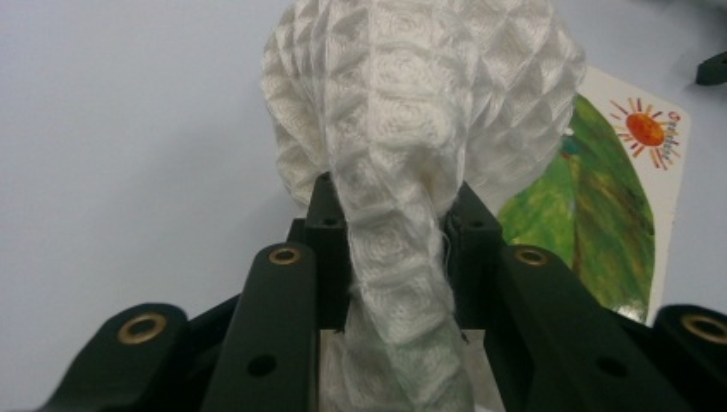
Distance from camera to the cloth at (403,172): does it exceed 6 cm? yes
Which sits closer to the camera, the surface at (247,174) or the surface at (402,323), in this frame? The surface at (402,323) is closest.
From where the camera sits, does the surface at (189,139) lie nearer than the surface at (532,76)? no
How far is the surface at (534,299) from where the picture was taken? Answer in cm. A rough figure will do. I'd estimate 6 cm.
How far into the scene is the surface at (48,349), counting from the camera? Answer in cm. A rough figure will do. Approximately 15 cm.
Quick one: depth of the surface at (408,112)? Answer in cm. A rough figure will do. Somewhere near 7 cm.
